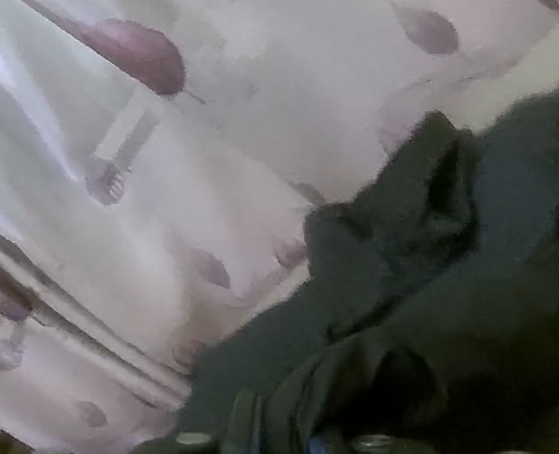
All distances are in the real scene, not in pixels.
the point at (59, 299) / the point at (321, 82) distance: 0.588 m
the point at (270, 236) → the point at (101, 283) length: 0.291 m
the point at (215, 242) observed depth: 1.013 m
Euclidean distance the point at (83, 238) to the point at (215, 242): 0.215 m
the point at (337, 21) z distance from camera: 0.758 m
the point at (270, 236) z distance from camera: 0.983 m
